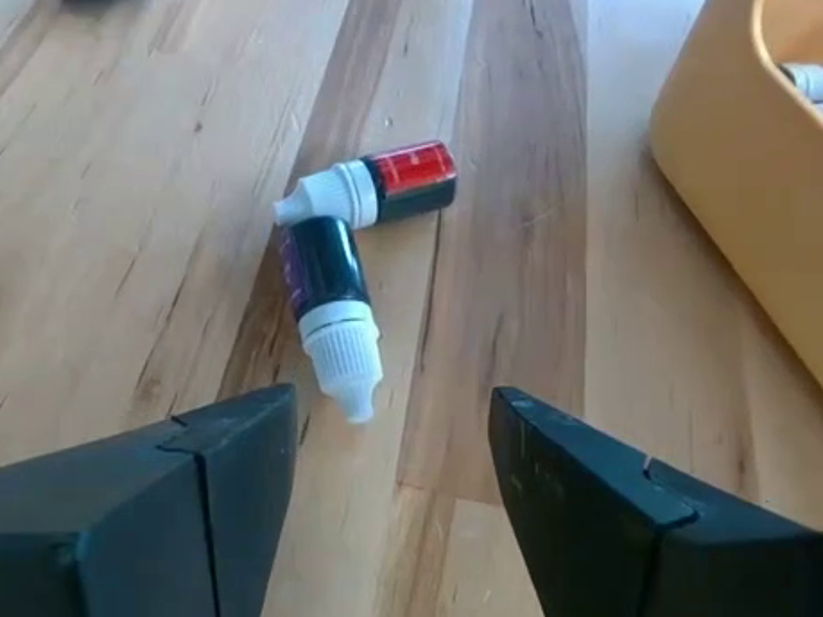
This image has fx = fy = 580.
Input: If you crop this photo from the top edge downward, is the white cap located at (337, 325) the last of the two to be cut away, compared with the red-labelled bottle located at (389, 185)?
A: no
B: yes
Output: B
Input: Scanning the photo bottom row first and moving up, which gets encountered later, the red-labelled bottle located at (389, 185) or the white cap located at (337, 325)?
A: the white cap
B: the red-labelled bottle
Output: B
